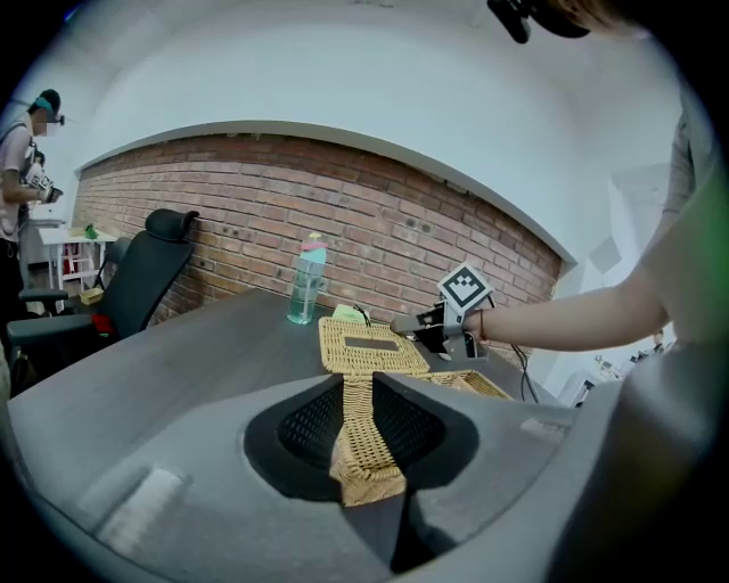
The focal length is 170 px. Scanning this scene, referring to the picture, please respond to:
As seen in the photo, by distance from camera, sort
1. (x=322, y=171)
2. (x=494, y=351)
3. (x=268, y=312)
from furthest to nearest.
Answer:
(x=494, y=351) → (x=322, y=171) → (x=268, y=312)

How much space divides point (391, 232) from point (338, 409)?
690mm

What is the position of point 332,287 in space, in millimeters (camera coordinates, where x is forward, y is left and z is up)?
(722, 129, 9)

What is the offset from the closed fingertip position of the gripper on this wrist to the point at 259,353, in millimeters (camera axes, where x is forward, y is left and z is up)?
(208, 225, -81)

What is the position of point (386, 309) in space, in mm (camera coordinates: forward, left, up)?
(752, -107, -86)

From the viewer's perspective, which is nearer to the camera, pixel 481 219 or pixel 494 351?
pixel 481 219

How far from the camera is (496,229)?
713 mm

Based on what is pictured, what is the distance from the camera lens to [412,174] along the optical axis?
650 millimetres

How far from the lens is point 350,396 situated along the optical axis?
21.5 cm

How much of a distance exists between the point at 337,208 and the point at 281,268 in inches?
13.57

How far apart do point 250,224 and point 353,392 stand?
782 mm

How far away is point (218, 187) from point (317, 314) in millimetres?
789

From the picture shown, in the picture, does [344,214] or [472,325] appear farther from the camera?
[344,214]

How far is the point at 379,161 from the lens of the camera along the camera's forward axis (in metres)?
0.633

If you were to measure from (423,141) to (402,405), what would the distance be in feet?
2.530

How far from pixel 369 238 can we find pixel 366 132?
40.8cm

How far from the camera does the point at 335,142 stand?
571mm

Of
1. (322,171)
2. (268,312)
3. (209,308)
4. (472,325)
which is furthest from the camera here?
(322,171)

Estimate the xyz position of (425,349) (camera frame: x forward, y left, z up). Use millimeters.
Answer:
(591, -231, -218)

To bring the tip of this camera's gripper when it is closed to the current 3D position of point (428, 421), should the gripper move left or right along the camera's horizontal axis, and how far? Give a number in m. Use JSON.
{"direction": "right", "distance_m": 0.021}

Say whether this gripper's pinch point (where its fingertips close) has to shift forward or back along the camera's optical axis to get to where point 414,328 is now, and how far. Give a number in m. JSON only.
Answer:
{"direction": "forward", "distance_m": 0.196}

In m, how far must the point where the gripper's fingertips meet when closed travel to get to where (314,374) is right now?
0.262

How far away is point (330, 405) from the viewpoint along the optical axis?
9.3 centimetres

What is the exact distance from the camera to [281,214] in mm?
656

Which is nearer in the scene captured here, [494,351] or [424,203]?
[424,203]

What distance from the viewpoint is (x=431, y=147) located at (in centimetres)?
50.6

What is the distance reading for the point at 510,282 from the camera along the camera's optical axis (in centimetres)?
77.1
